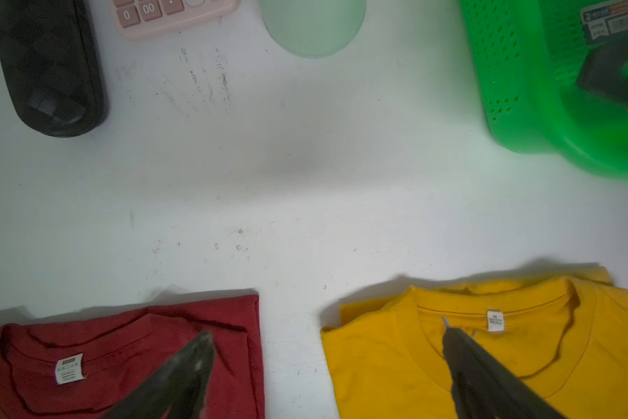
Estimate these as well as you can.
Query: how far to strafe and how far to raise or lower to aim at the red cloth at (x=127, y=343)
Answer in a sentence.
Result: To face the red cloth at (x=127, y=343) head-on, the hand should translate 188 mm left and 114 mm down.
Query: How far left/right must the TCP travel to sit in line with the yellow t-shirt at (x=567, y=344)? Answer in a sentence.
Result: With respect to the gripper tips, the lateral displacement of the yellow t-shirt at (x=567, y=344) is 215 mm right.
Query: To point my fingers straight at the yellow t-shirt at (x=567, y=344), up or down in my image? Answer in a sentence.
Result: For the jaws to point directly at the yellow t-shirt at (x=567, y=344), the camera frame direction is down.
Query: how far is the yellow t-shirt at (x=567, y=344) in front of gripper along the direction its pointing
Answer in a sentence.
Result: Counting only the direction the gripper points, the yellow t-shirt at (x=567, y=344) is ahead of the jaw tips by 75 mm.
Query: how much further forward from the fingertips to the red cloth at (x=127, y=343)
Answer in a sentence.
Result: The fingertips would draw even with the red cloth at (x=127, y=343) after a forward move of 78 mm.
